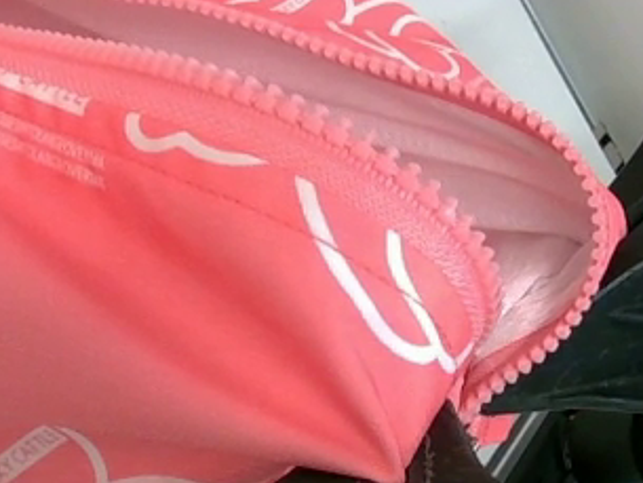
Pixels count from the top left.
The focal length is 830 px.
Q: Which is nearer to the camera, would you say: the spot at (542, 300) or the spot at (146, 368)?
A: spot at (146, 368)
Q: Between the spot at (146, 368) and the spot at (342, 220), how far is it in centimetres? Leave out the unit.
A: 3.3
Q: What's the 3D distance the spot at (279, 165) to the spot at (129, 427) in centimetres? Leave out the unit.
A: 4.2
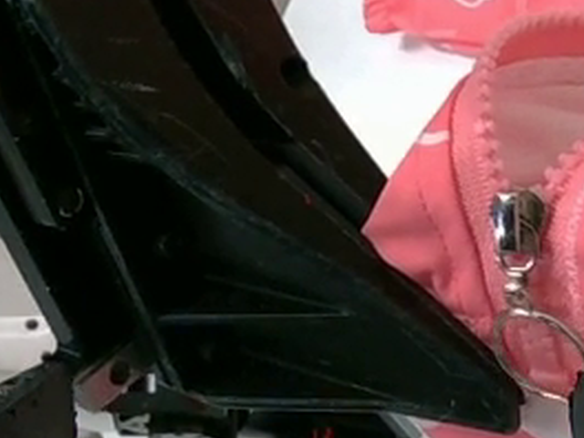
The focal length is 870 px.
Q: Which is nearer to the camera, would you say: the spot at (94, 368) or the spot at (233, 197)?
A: spot at (233, 197)
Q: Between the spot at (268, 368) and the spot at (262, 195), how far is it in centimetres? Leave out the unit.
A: 4.7
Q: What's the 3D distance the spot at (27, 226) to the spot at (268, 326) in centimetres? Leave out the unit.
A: 5.5
